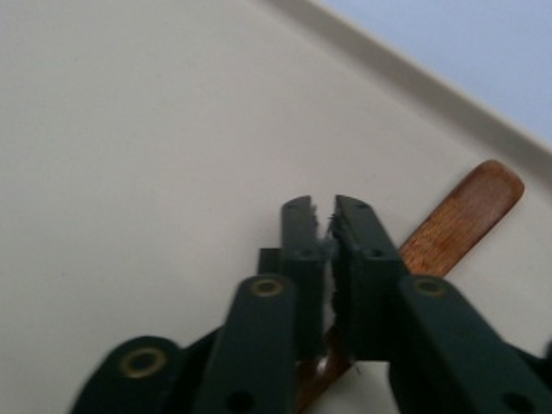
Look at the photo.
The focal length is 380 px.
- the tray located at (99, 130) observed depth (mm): 143
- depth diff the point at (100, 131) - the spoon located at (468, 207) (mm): 31
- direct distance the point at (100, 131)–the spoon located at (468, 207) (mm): 131
